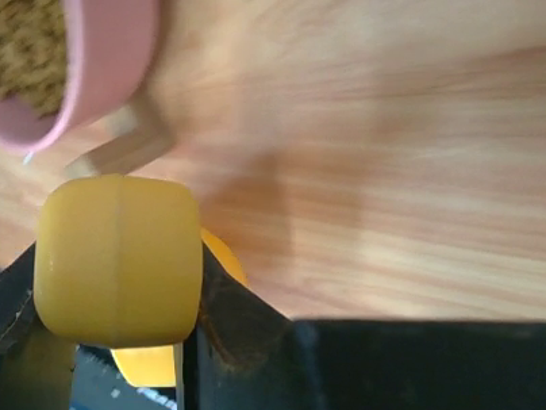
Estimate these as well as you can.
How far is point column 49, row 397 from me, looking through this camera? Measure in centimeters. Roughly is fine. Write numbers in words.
Nine centimetres
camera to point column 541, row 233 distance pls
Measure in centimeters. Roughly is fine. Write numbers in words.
Eighteen centimetres
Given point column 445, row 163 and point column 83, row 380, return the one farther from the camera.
Point column 83, row 380
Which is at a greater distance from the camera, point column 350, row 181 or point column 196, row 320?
Point column 350, row 181
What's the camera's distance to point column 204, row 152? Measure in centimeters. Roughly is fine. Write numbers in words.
Twenty-four centimetres
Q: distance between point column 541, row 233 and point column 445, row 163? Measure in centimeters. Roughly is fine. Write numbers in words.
Three centimetres
